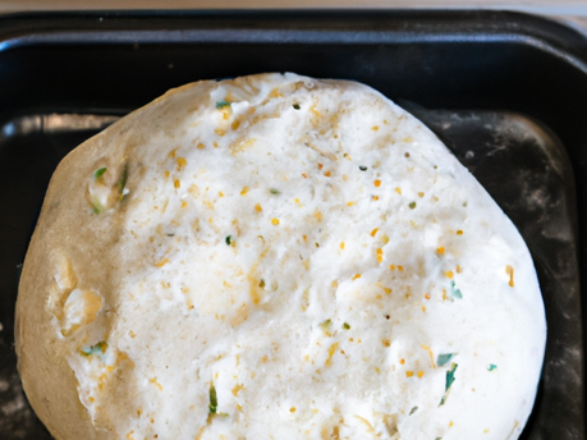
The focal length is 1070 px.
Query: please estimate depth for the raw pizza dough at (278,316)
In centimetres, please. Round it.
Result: 43 centimetres.
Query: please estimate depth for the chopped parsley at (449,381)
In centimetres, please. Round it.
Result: 43 centimetres.
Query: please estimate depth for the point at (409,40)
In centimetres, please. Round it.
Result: 50 centimetres.
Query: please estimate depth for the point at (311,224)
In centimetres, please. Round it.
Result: 45 centimetres.
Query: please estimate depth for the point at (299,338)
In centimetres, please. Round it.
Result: 43 centimetres.
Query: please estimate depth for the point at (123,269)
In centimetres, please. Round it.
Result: 44 centimetres.
